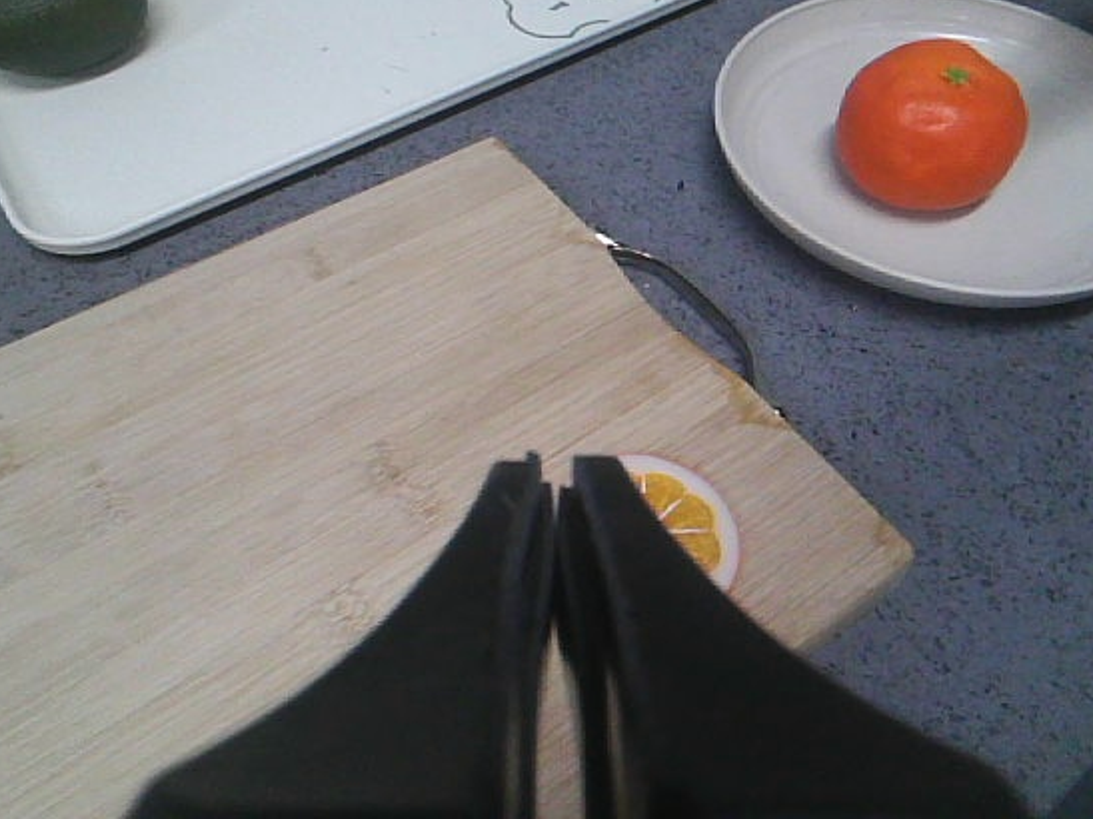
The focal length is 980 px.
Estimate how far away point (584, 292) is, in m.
0.37
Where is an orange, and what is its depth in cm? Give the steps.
Pixel: (934, 118)
Opposite edges: (880, 200), (979, 52)
Size in pixels = sqrt((979 - 880)^2 + (200 - 52)^2) = 178 px
True size: about 7.0 cm
Distance = focal length * true size / size in pixels = 980 * 7.0 / 178 = 38.5 cm
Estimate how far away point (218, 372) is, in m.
0.34
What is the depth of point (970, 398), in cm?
35.5
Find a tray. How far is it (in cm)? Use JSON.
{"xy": [338, 0], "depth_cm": 51.7}
